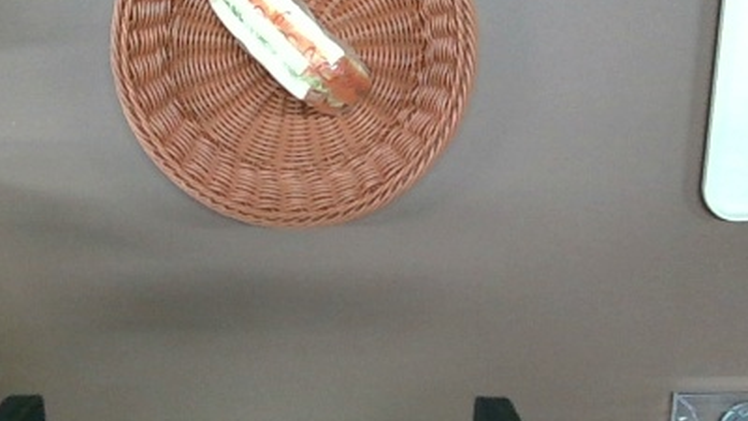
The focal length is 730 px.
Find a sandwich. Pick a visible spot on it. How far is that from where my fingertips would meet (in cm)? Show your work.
Where the fingertips would meet: at (265, 408), depth ~ 16.3 cm
Sandwich: at (287, 36), depth ~ 53.0 cm
Ahead = object depth - fingertip depth = 53.0 - 16.3 = 36.7 cm
Right of the fingertips ~ -1.1 cm
Down from the fingertips ~ -15.4 cm
Total distance = sqrt(ahead**2 + right**2 + down**2) = sqrt(36.7**2 + (-1.1)**2 + (-15.4)**2) = 39.8 cm
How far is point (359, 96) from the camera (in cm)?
57.4
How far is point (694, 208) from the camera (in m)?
0.68
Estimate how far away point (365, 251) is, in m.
0.67
